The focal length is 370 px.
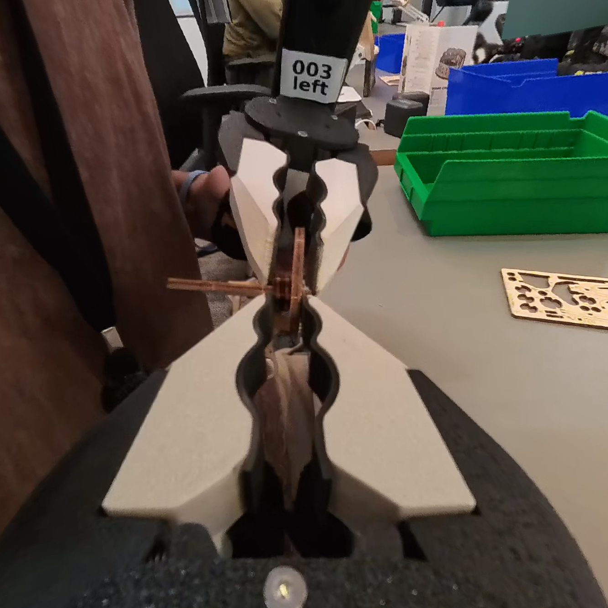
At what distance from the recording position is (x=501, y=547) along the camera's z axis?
0.182 feet

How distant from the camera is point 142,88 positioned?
0.210 m

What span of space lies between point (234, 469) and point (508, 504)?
49mm

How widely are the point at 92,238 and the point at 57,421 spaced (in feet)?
0.270

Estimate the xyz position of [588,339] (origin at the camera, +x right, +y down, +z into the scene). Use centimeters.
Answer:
(27.1, 3.8, 36.0)

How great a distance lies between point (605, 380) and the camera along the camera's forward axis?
320 millimetres

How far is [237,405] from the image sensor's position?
0.082m

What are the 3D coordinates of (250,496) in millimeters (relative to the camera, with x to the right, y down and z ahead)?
(-11, 39, 70)

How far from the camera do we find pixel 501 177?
46.8 centimetres

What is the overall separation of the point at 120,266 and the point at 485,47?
123.4 centimetres

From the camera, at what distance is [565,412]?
29.5 centimetres

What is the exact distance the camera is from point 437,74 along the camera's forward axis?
103.1 centimetres

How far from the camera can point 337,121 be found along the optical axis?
0.818 feet

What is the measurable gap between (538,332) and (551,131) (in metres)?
0.427

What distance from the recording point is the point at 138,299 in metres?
0.205

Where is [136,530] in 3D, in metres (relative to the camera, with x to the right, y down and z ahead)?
(-0.028, 0.038, 0.056)

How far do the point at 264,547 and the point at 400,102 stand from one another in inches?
33.97
